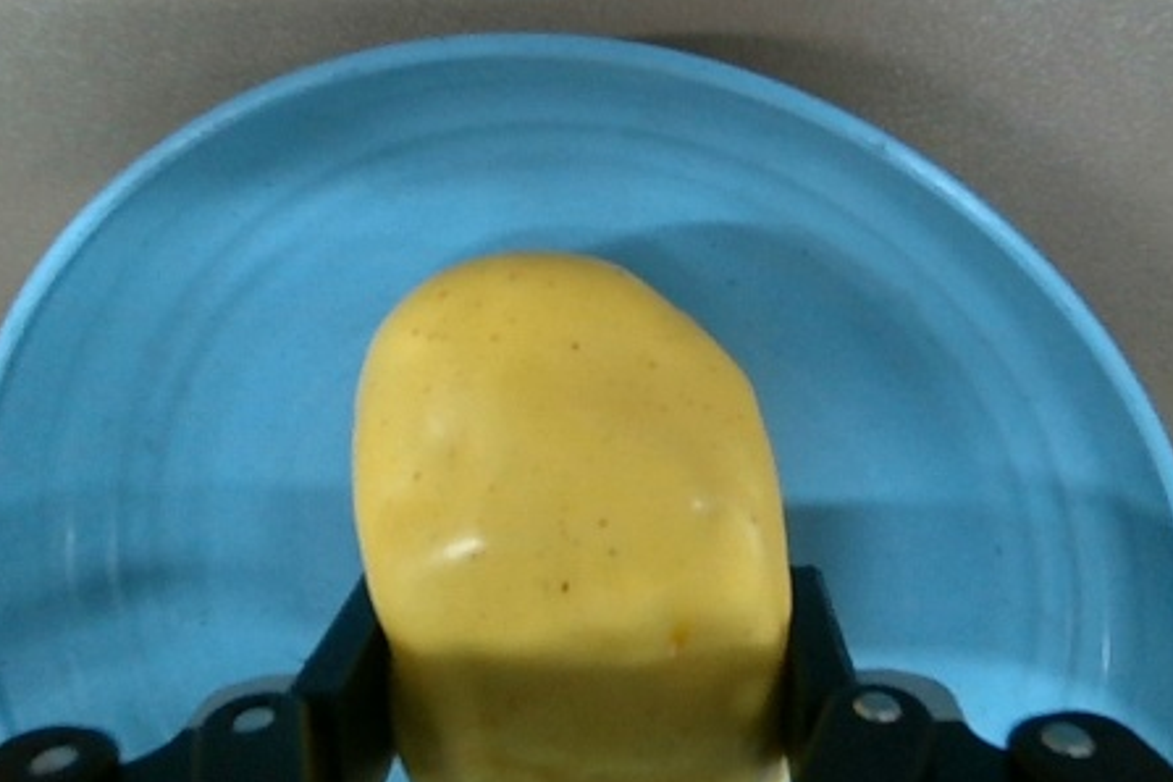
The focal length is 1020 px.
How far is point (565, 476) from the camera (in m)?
0.127
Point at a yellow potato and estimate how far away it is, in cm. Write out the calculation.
Position in the image: (568, 499)
Endpoints: (366, 564), (785, 564)
Size in the image = 785 - 366 = 419 px
Actual size ≈ 5.5 cm
Distance from the camera = focal length * actual size / size in the image = 1020 * 5.5 / 419 = 13.4 cm
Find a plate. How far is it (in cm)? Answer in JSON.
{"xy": [982, 481], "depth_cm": 15.7}
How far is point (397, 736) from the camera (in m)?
0.137
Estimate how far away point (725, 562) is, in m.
0.127
